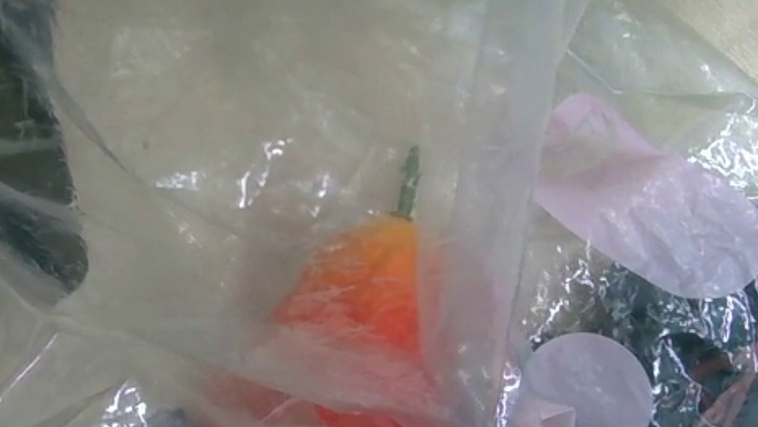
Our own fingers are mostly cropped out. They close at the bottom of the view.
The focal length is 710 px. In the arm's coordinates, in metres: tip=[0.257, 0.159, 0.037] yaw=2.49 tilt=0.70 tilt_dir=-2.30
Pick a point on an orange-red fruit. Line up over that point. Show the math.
Orange-red fruit: pixel (364, 323)
Spot straight below the gripper: (322, 424)
Gap right in the image ≈ 0.007 m
Gap up in the image ≈ 0.022 m
Image right, in the arm's axes = (cos(yaw), sin(yaw)) = (cos(2.49), sin(2.49)) = (-0.795, 0.606)
Image up, in the arm's axes = (-sin(yaw), cos(yaw)) = (-0.606, -0.795)
Move = gap right * image right + gap up * image up = 0.007 * (-0.795, 0.606) + 0.022 * (-0.606, -0.795) = (-0.019, -0.013) m
New position = tip + move = (0.257, 0.159) + (-0.019, -0.013) = (0.238, 0.146) m
Length of the move = sqrt((-0.019)^2 + (-0.013)^2) = 0.023 m
Lined up to begin with (within 0.02 m)? 0.023 >= 0.02, so no
